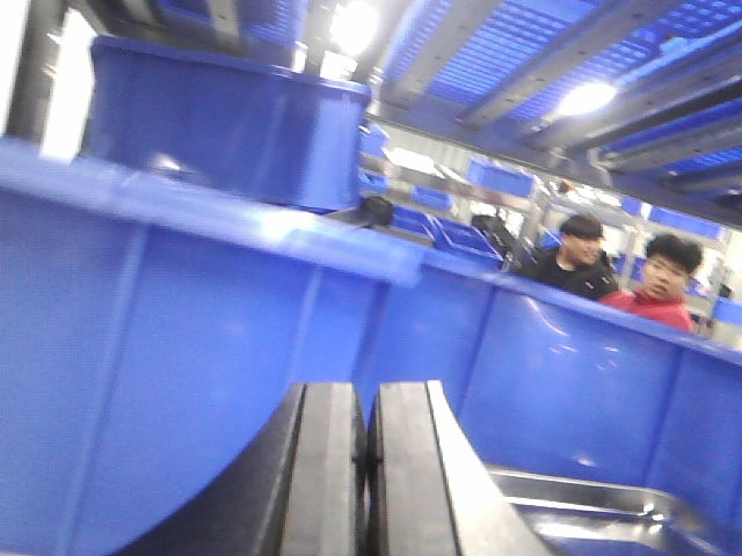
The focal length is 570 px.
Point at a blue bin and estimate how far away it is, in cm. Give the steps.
Location: (269, 133)
Endpoints: (94, 97), (357, 151)
Size in the image = √((357 − 94)² + (151 − 97)²) = 268 px
Physical size ≈ 36.4 cm
Distance from the camera = focal length × physical size ÷ size in the image = 570 × 36.4 ÷ 268 = 77.4 cm
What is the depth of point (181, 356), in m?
0.253
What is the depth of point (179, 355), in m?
0.253
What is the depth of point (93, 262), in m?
0.240
